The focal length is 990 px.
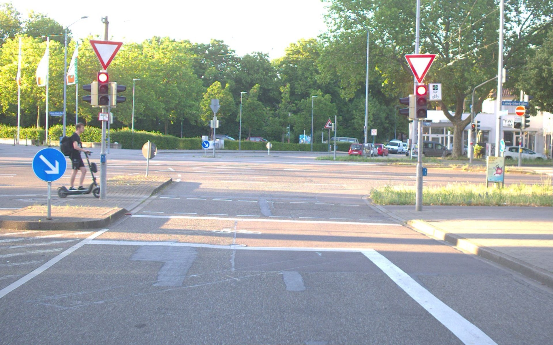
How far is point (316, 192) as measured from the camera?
3118cm

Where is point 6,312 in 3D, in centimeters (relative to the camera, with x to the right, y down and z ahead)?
(-244, 130, 897)

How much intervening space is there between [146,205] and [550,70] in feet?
168

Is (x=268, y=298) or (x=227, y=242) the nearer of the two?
(x=268, y=298)

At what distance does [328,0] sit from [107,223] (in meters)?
64.6

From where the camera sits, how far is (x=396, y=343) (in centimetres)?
790

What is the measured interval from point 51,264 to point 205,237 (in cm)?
453

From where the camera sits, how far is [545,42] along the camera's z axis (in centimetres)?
7771

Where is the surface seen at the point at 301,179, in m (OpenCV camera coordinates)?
(1.04, 0.40, 37.99)

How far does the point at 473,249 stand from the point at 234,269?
15.9ft

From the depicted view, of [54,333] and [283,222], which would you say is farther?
[283,222]

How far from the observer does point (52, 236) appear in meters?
16.6

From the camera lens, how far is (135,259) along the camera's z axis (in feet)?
42.9

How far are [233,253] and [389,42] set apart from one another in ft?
202

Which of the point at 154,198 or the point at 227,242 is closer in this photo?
the point at 227,242

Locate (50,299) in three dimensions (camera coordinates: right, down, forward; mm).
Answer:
(-2212, 1284, 9729)

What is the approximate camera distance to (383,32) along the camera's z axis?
2915 inches

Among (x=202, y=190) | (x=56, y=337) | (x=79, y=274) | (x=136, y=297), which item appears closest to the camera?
(x=56, y=337)

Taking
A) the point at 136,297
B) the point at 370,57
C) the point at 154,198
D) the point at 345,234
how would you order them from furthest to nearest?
the point at 370,57, the point at 154,198, the point at 345,234, the point at 136,297

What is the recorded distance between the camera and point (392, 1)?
3015 inches

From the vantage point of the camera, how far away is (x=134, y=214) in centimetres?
2065

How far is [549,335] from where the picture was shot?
8.33 meters

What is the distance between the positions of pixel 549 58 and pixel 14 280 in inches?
2465
